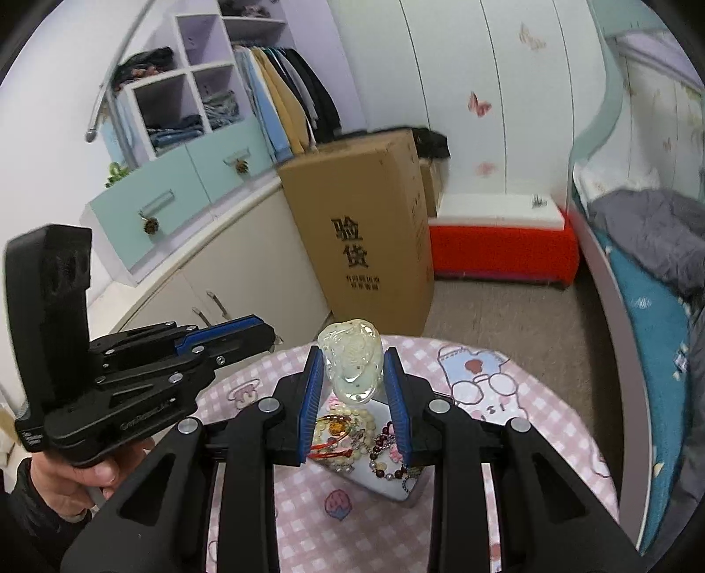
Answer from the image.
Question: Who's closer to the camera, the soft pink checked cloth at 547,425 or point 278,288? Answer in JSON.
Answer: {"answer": "soft pink checked cloth at 547,425"}

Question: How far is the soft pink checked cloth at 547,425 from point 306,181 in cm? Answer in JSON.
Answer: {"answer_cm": 91.6}

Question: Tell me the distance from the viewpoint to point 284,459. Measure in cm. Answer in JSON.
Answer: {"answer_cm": 6.4}

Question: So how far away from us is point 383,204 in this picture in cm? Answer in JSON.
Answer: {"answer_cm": 84.1}

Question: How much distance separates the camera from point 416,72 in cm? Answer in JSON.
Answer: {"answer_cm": 100.6}

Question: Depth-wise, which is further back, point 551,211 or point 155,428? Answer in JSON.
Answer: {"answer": "point 551,211"}

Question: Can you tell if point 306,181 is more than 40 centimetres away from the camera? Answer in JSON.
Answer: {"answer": true}

